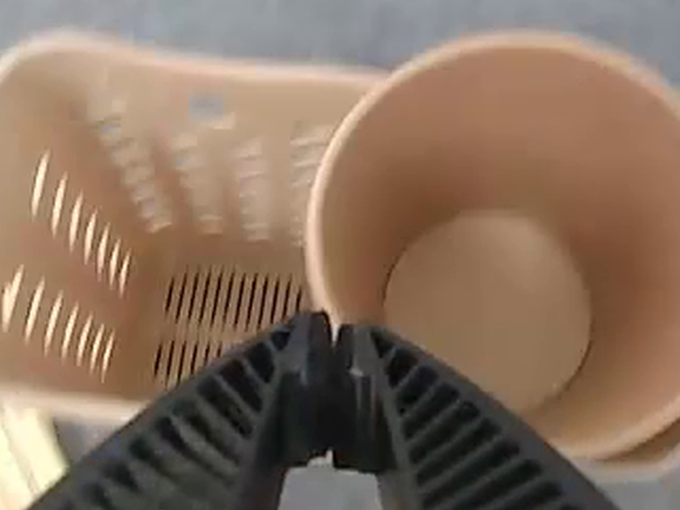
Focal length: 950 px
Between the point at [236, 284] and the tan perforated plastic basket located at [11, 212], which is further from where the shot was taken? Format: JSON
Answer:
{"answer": "point at [236, 284]"}
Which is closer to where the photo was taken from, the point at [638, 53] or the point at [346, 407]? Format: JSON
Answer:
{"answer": "point at [346, 407]"}
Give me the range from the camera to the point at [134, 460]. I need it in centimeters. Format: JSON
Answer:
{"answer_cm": 10}
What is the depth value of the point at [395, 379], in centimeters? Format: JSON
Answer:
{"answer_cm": 12}
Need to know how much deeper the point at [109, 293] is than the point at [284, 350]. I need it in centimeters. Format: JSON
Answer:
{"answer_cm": 17}
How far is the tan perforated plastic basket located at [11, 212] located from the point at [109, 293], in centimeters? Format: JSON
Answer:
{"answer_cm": 8}
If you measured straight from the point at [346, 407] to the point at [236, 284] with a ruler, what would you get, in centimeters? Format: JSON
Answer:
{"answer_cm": 22}
